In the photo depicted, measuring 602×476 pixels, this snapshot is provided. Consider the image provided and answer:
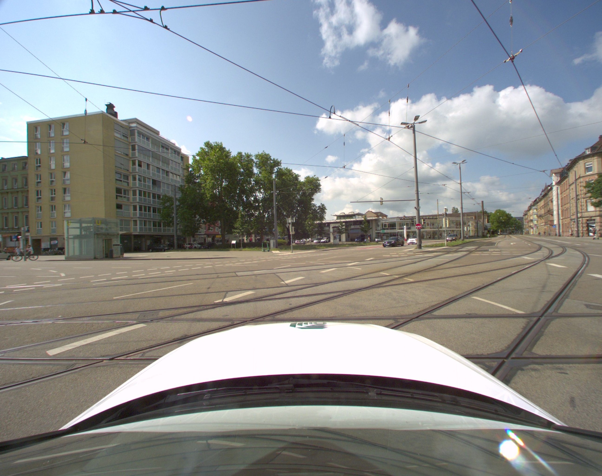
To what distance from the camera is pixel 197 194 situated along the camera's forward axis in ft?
139

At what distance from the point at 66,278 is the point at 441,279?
1670cm

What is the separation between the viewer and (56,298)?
6766 mm

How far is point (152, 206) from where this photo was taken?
43.8 m

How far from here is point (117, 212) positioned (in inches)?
1518

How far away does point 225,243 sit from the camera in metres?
49.7

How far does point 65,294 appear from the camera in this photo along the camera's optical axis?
23.7ft

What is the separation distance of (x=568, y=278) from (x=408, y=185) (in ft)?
50.0

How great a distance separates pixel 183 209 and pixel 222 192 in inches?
292

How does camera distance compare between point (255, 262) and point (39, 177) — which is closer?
point (255, 262)

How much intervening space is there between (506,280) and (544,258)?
866cm

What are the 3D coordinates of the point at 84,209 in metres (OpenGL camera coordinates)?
(-36.02, 4.39, -36.83)

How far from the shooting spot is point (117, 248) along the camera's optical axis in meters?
25.4

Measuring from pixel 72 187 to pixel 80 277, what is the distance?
39.3m

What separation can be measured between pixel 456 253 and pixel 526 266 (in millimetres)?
7959

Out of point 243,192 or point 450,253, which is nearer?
point 450,253

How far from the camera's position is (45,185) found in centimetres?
3834

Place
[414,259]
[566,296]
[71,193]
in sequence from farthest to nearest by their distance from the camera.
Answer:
[71,193]
[414,259]
[566,296]

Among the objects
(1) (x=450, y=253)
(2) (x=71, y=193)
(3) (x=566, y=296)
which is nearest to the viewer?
(3) (x=566, y=296)

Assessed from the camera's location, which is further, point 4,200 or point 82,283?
point 4,200

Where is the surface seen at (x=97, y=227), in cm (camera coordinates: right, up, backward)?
(-2145, 93, -2327)

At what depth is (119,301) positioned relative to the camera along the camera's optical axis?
20.1ft

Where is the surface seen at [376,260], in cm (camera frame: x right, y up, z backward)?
(462, -151, -1450)
